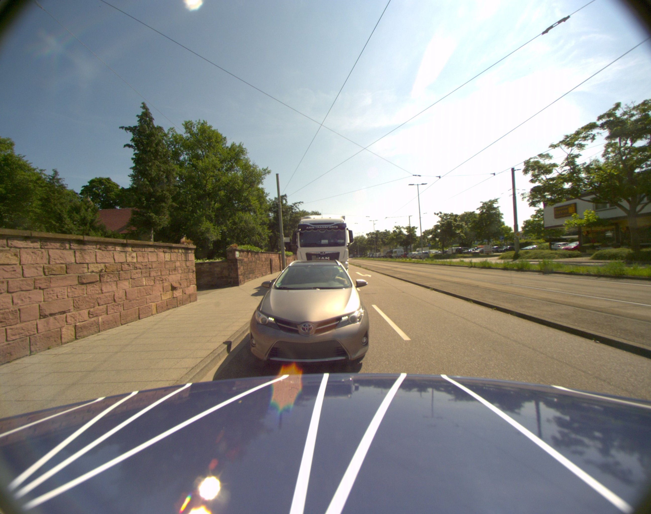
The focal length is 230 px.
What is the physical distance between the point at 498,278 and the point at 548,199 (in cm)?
1581

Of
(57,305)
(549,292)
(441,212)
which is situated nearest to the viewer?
(57,305)

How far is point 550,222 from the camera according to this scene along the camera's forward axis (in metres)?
29.1

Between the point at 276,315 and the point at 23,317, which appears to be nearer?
the point at 276,315

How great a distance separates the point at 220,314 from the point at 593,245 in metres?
39.2

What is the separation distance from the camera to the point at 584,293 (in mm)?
7487

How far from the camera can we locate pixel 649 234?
1005 inches

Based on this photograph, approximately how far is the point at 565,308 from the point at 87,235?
30.5 meters

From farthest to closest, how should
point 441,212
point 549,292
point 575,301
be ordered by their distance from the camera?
point 441,212
point 549,292
point 575,301

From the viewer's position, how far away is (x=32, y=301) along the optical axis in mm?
3636

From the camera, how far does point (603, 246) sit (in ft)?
71.5

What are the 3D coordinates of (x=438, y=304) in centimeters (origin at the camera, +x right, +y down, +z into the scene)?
(364, 147, 743)

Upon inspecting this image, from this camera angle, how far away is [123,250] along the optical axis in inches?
207

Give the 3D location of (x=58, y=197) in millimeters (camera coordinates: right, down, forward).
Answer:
(-29446, -6868, 25128)

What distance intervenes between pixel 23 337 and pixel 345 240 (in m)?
9.29

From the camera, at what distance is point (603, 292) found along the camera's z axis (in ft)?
24.5

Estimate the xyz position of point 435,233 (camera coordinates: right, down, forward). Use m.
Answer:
(21.08, -5.14, 44.50)

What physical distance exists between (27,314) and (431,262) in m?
27.8

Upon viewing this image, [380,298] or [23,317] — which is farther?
[380,298]

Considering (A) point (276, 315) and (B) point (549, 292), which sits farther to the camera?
(B) point (549, 292)

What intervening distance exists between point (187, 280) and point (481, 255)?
1721 inches

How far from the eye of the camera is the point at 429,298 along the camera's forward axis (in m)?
8.40

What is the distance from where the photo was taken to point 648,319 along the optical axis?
4711 mm
